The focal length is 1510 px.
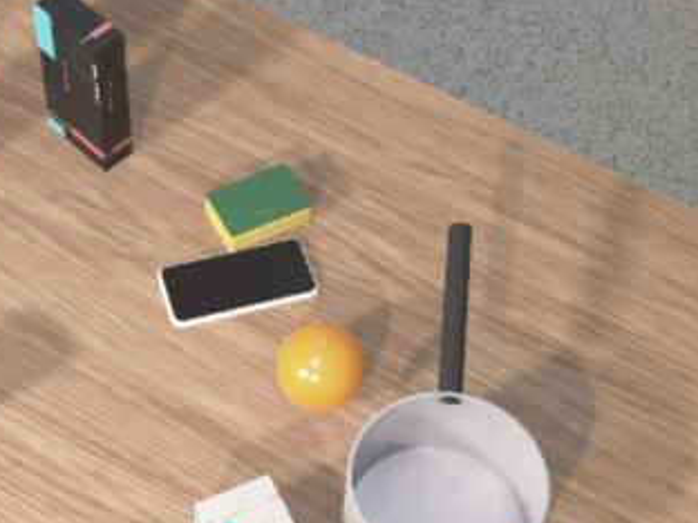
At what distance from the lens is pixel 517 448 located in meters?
1.32

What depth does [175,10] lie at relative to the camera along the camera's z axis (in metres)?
1.69

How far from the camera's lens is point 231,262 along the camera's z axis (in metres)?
1.48

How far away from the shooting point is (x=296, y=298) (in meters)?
1.47

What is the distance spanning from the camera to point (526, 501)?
4.371 feet

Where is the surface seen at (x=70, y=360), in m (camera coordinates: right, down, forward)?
(-0.263, 0.094, 1.414)

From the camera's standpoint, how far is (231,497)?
1268mm

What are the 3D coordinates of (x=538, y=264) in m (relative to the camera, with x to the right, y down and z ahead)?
(0.189, 0.003, 1.519)

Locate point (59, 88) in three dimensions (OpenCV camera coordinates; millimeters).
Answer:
(-290, -174, 1504)

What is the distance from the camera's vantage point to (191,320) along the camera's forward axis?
144.1 centimetres

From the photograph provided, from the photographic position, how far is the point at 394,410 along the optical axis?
130.9 cm

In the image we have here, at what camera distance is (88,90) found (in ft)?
4.79
